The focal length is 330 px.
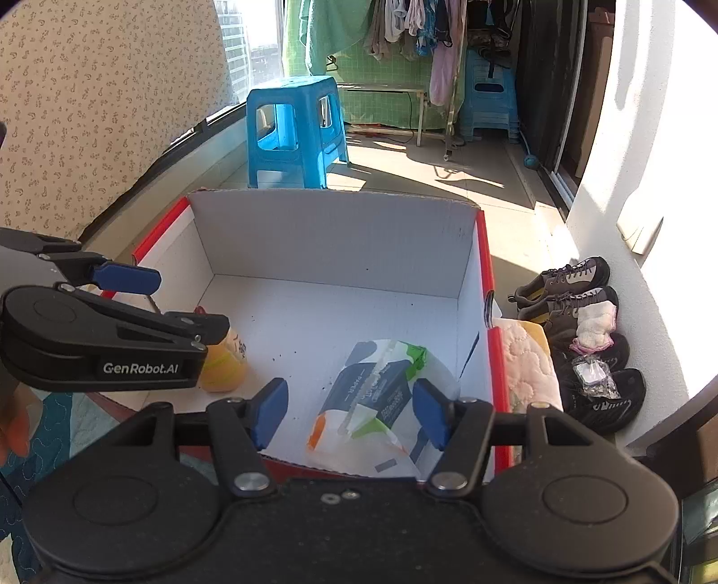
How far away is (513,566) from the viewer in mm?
34

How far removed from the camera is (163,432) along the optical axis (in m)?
0.069

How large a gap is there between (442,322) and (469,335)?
0.231 feet

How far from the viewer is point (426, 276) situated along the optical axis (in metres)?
0.312

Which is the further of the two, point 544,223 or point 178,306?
point 544,223

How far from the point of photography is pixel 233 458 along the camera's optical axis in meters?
0.062

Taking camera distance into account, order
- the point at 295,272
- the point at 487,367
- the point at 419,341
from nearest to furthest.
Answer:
the point at 487,367 < the point at 419,341 < the point at 295,272

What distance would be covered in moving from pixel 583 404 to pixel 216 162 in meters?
1.559

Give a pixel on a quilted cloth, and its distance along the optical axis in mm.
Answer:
(525, 359), 278 mm

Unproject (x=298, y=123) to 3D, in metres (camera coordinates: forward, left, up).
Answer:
(1.070, 0.200, 0.664)

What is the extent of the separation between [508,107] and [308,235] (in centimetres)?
181.8

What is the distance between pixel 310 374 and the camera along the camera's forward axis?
0.278 meters

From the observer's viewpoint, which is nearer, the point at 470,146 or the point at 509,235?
the point at 509,235

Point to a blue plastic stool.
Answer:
(295,130)

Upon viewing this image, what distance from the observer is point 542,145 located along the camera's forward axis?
129.3cm

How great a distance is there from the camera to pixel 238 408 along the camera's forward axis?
0.293 feet

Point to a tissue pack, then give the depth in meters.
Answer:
[377,395], 0.208 meters

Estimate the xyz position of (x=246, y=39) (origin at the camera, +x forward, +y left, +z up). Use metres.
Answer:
(1.419, 0.630, 1.569)

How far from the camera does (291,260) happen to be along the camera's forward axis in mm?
328

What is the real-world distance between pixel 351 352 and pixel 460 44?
5.204 ft
